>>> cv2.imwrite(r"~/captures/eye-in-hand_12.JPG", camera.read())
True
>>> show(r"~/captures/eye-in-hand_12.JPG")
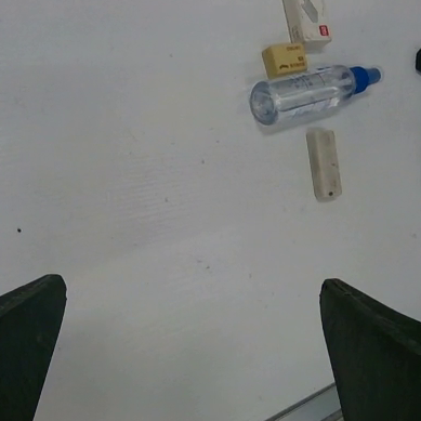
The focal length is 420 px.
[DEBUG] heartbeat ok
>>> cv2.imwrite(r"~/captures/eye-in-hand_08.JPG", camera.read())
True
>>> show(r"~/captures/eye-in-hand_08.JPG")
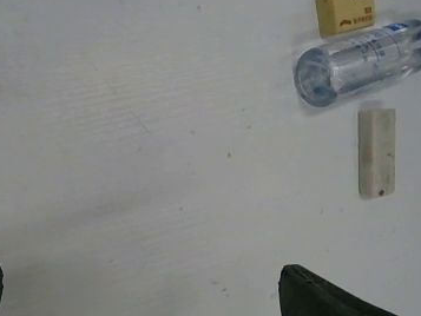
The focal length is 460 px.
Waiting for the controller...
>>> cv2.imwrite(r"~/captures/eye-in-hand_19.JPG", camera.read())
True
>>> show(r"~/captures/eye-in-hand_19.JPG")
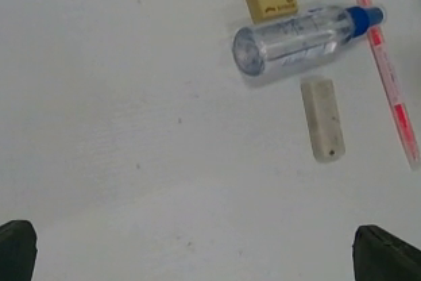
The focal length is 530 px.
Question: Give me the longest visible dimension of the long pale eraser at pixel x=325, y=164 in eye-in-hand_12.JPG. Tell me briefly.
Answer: 0.058 m end to end.

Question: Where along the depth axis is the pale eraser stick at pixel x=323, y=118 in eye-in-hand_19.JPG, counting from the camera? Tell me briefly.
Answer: 0.361 m or so.

